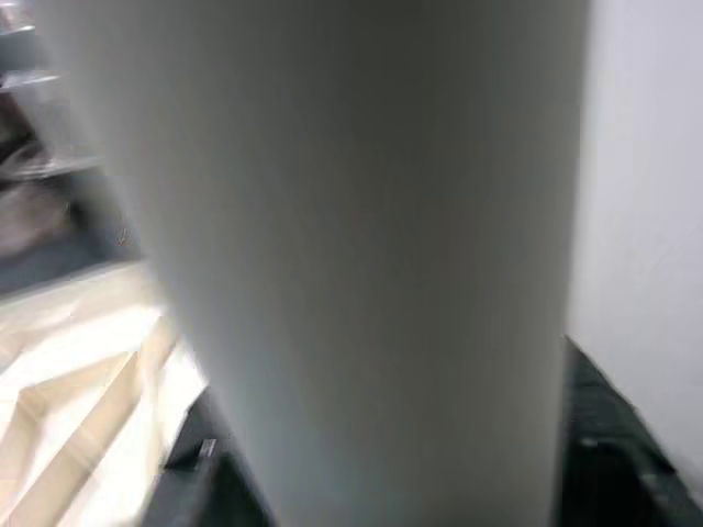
The point at (272, 267) lies at roughly 1.9 inches from the camera.
The camera depth at the point at (461, 363) is 2.2 inches.
The camera is separated from the point at (516, 131) by 1.7 inches.
The vector from the point at (516, 131) to the point at (176, 137) has a length of 1.3 inches.
The point at (209, 193) sits 1.8 inches from the camera.
Measured from the camera, the point at (497, 221) is 1.9 inches away.
A straight line from the point at (497, 221) to the point at (209, 193) would be 1.2 inches long.
